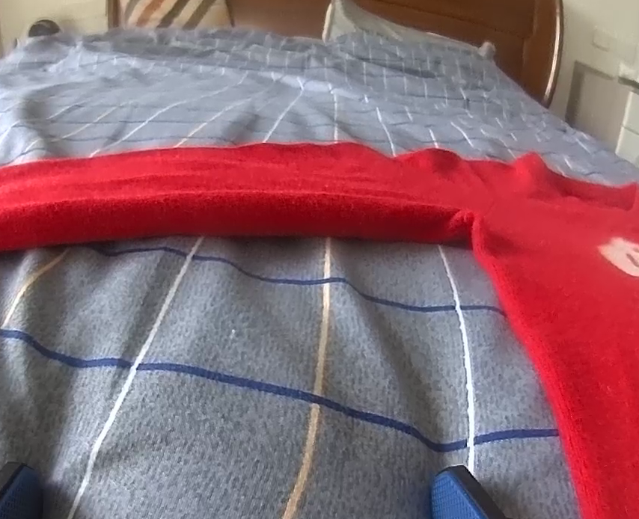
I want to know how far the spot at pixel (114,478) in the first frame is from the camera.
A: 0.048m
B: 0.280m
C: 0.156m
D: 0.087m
D
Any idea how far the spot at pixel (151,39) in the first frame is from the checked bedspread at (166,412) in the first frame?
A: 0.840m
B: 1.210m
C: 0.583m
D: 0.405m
B
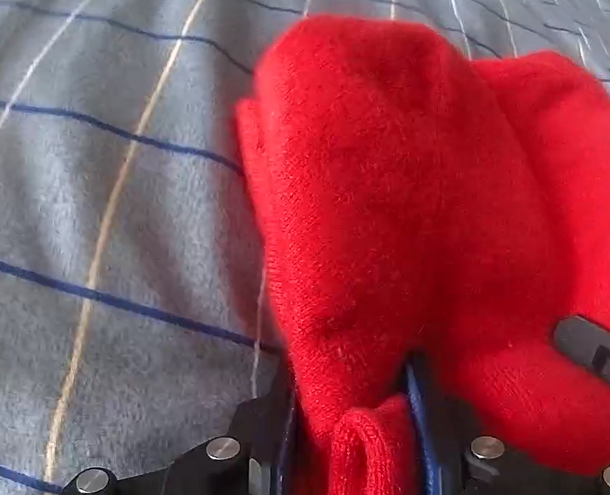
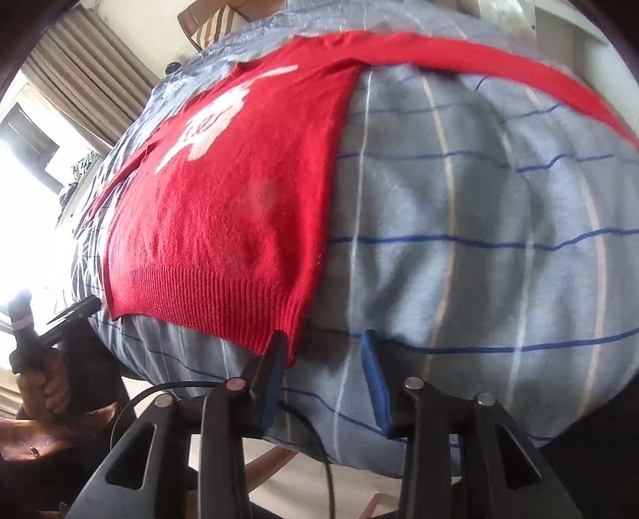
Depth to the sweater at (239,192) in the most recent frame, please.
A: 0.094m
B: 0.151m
B
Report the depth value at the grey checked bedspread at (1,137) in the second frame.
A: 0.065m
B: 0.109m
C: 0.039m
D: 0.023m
B
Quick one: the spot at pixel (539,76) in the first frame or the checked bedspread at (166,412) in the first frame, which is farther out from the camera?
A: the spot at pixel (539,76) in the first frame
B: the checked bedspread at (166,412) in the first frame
A
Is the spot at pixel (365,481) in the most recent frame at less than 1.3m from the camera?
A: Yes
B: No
A
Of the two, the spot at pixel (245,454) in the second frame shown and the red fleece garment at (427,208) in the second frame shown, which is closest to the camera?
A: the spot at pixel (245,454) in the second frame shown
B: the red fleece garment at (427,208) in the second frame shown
A
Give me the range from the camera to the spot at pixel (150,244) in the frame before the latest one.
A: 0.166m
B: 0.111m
B
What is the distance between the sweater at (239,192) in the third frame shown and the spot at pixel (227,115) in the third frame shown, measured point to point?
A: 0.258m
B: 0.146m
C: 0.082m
B
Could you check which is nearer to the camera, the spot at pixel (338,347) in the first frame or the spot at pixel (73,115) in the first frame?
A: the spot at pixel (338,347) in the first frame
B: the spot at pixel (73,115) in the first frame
A
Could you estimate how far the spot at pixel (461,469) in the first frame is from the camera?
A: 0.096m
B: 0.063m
A
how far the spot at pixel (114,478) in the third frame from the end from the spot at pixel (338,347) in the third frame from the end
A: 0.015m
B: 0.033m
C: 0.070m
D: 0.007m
C
